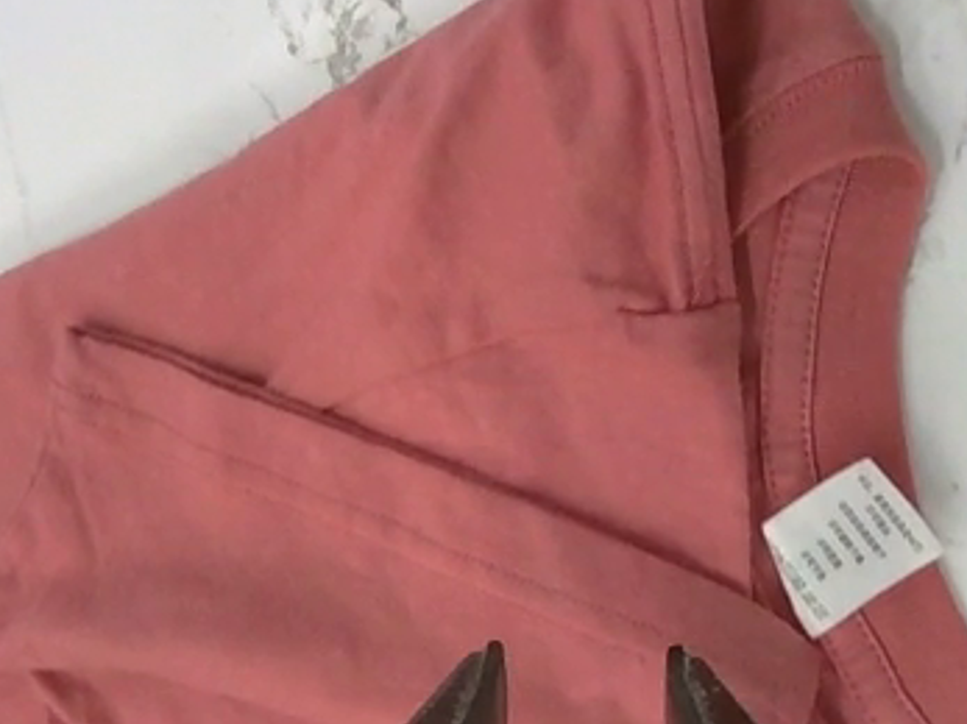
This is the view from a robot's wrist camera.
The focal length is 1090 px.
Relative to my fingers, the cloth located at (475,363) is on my left.
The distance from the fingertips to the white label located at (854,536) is 9.8cm.
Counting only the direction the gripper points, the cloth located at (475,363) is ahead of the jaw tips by 10.6cm.
